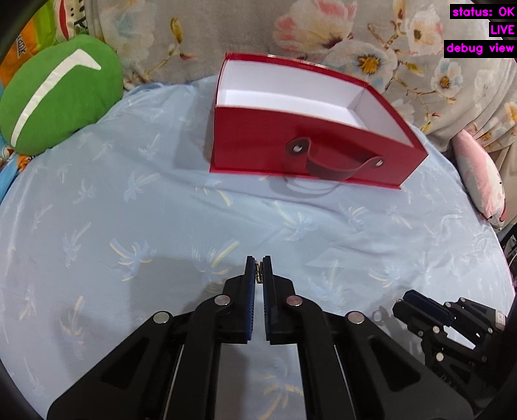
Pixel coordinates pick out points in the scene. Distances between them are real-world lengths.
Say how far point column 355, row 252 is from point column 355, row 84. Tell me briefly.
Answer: The distance is about 0.39 m.
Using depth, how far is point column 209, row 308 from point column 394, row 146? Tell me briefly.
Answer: Looks like 0.28 m.
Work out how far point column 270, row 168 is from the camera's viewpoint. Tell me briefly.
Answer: It's roughly 0.25 m from the lens.
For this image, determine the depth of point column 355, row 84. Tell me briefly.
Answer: Roughly 0.35 m.
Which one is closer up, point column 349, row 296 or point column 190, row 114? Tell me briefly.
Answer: The nearer one is point column 349, row 296.
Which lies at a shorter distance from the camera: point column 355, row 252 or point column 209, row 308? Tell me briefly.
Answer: It's point column 209, row 308.
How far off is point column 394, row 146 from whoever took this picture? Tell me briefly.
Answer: It's 0.21 m away.
